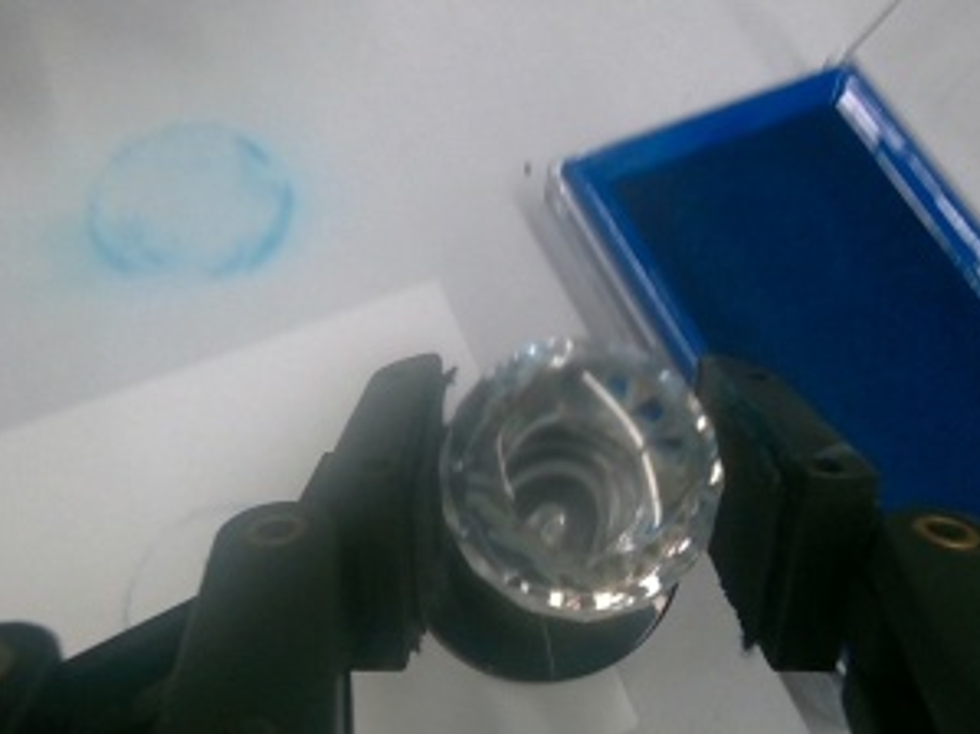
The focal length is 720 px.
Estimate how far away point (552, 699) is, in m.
0.138
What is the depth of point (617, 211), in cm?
16.1
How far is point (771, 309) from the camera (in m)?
0.156
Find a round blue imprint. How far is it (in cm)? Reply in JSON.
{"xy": [191, 194], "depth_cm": 17.2}
